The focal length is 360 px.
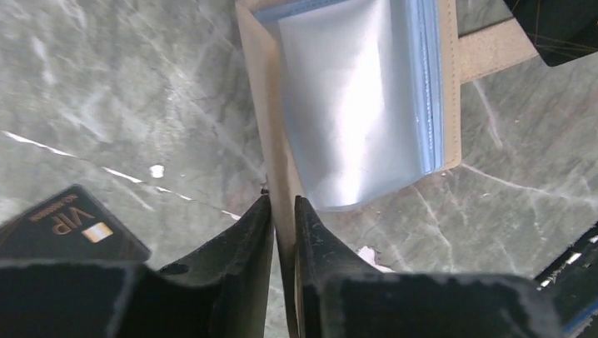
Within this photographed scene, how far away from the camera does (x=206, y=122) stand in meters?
0.159

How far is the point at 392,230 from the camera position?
0.684 feet

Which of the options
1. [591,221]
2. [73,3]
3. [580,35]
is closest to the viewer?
[73,3]

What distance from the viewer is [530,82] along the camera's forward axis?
0.173 metres

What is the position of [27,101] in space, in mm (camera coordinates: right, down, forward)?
(-110, -27, 144)

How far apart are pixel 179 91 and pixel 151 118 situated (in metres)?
0.018

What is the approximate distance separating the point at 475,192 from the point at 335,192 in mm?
86

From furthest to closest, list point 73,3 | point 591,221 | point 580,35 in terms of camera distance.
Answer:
point 591,221 → point 580,35 → point 73,3

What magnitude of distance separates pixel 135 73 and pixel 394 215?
0.486 ft

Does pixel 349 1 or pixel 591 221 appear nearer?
pixel 349 1

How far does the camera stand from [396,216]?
20.3 cm

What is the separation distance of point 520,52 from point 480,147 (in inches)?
1.96

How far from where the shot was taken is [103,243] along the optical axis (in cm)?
18.2

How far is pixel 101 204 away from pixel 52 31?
0.080 meters

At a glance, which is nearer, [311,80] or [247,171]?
[311,80]

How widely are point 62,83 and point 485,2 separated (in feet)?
0.583

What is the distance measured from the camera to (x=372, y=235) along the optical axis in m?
0.208

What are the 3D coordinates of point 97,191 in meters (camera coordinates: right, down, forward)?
(-0.095, 0.011, 0.169)

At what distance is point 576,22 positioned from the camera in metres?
0.153

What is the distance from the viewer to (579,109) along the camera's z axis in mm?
184

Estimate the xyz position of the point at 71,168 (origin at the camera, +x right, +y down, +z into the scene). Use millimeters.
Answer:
(-103, 0, 161)

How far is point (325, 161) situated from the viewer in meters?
0.168

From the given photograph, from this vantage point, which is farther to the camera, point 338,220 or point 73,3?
point 338,220
